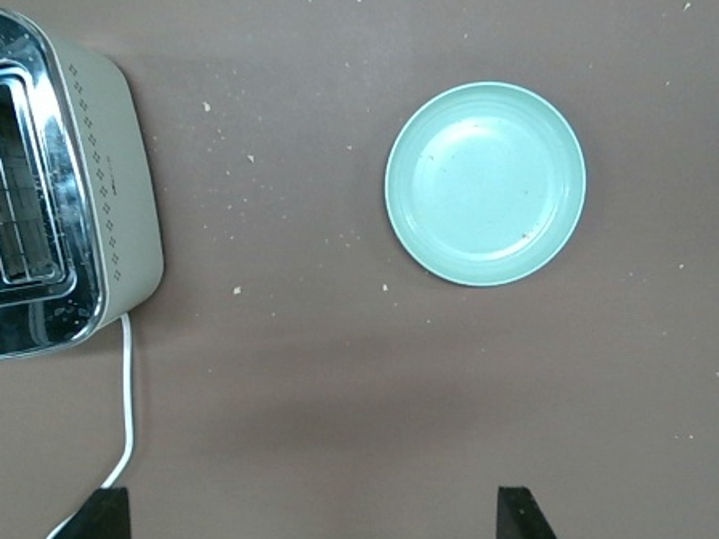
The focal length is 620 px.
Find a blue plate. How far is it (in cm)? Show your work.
Pixel: (487, 166)
Edge pixels: (485, 82), (485, 284)
Apparent size = 284 - 82 = 202 px
Actual size ≈ 19.7 cm
Depth = focal length * actual size / apparent size = 620 * 19.7 / 202 = 60.5 cm
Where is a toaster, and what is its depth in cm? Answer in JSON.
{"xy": [34, 109], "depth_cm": 42.9}
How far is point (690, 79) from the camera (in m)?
0.618
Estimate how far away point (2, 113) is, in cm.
46.4
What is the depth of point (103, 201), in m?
0.469
